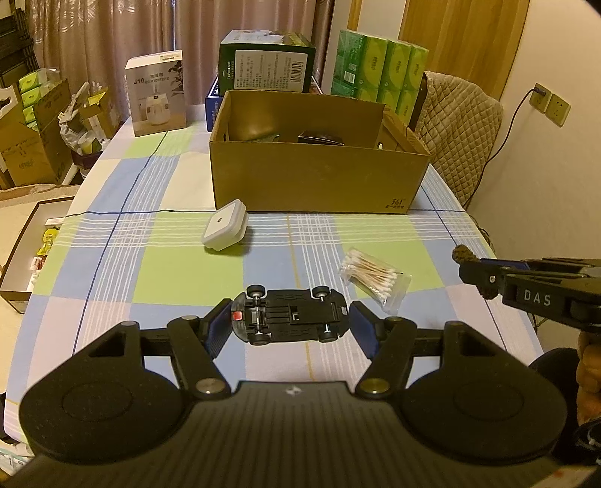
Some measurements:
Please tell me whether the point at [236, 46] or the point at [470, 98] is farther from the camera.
the point at [470, 98]
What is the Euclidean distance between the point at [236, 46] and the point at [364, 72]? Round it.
~0.29 m
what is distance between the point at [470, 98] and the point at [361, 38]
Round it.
~0.51 m
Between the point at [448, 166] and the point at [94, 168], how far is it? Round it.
~1.08 m
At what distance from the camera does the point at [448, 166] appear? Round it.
~0.89 m
